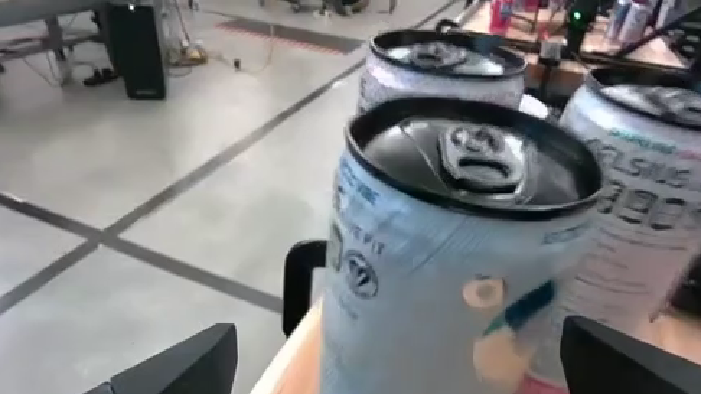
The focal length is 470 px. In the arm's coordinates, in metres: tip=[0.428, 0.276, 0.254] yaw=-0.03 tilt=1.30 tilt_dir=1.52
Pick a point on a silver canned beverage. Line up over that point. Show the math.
Silver canned beverage: at (469, 182)
Where the gripper would land: (389, 345)
Offset right in the image ≈ 0.009 m
Offset up in the image ≈ -0.005 m, after correcting for the viewing angle (in raw pixels, the point is above the landing spot)
Image right, in the arm's axes = (cos(yaw), sin(yaw)) = (cos(-0.03), sin(-0.03)) = (1.000, -0.030)
Image up, in the arm's axes = (-sin(yaw), cos(yaw)) = (0.030, 1.000)
Move = offset right · image right + offset up · image up = 0.009 · (1.000, -0.030) + (-0.005) · (0.030, 1.000) = (0.009, -0.005) m
New position = tip + move = (0.428, 0.276) + (0.009, -0.005) = (0.437, 0.271) m
Distance to move = √(0.009² + (-0.005)²) = 0.010 m
Lined up before moving (within 0.02 m)? 0.010 < 0.02, so yes
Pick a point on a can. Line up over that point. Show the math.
Can: at (453, 64)
Where the gripper would land: (389, 345)
Offset right in the image ≈ 0.022 m
Offset up in the image ≈ 0.078 m
Image right, in the arm's axes = (cos(yaw), sin(yaw)) = (cos(-0.03), sin(-0.03)) = (1.000, -0.030)
Image up, in the arm's axes = (-sin(yaw), cos(yaw)) = (0.030, 1.000)
Move = offset right · image right + offset up · image up = 0.022 · (1.000, -0.030) + 0.078 · (0.030, 1.000) = (0.024, 0.077) m
New position = tip + move = (0.428, 0.276) + (0.024, 0.077) = (0.452, 0.353) m
Distance to move = √(0.024² + 0.077²) = 0.081 m
Lined up before moving (within 0.02 m)? 0.081 ≥ 0.02, so no
